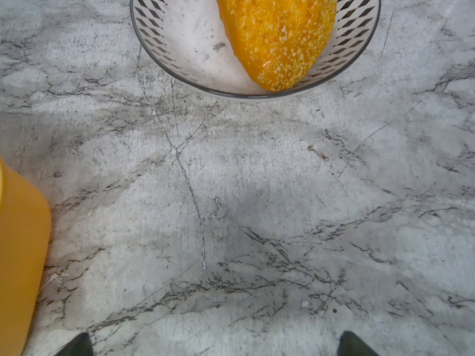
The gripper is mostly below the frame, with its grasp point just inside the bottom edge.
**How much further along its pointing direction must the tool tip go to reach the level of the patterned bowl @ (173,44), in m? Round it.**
0.21 m.

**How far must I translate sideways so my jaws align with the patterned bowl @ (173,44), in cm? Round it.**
Left 4 cm.

